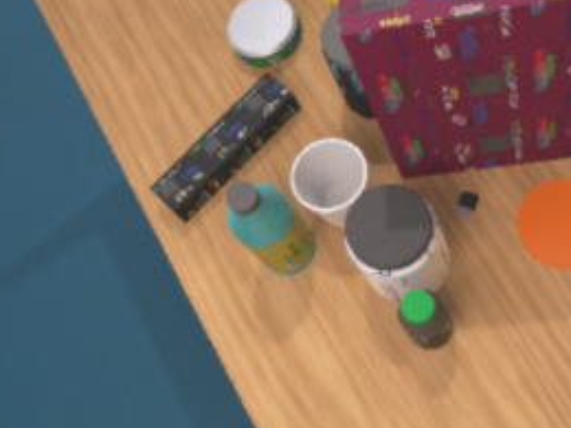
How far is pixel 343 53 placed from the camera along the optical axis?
2.957ft

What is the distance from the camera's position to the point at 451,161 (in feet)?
3.057

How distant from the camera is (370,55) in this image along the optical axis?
2.387ft

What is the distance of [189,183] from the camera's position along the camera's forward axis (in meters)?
0.999

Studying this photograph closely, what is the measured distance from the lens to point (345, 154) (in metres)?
0.935
